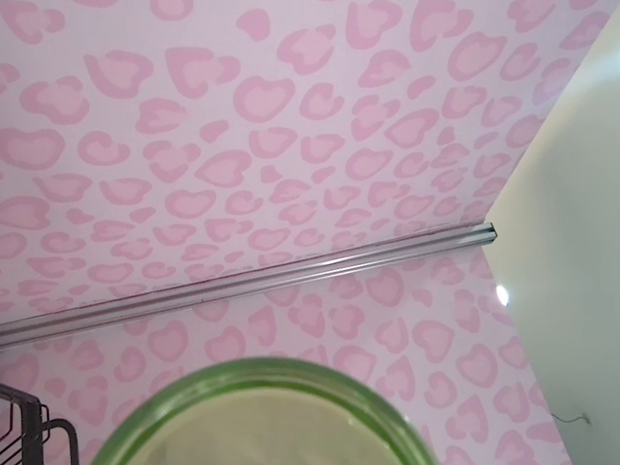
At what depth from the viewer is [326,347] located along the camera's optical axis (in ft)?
2.922

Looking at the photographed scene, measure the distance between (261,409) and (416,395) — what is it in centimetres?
84.0

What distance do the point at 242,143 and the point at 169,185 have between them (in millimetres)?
114

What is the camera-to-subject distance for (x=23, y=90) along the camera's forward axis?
46.0cm

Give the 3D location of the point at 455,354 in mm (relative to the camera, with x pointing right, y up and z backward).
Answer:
(255, -205, -907)

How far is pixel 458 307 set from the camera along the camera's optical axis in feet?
3.105

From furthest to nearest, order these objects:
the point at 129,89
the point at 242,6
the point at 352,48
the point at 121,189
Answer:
1. the point at 121,189
2. the point at 352,48
3. the point at 129,89
4. the point at 242,6

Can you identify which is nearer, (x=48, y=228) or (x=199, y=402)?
(x=199, y=402)

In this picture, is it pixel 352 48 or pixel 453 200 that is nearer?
pixel 352 48

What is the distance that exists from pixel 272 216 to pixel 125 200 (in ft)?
0.763

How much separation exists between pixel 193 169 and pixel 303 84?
0.179m

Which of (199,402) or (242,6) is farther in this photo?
(242,6)

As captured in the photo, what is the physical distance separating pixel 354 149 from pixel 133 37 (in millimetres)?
344

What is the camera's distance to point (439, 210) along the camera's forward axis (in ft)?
3.036

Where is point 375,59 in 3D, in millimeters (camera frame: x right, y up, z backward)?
(71, 186, -576)

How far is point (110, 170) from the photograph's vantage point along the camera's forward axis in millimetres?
588

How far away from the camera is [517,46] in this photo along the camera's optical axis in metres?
0.633

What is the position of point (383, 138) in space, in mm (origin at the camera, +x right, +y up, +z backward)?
(98, 123, -704)

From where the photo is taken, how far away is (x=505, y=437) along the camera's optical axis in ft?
2.799

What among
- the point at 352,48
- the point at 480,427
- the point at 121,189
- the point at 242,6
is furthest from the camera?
the point at 480,427

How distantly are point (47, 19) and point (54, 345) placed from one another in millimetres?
612

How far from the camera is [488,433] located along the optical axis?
2.800 ft

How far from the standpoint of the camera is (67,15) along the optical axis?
416 millimetres
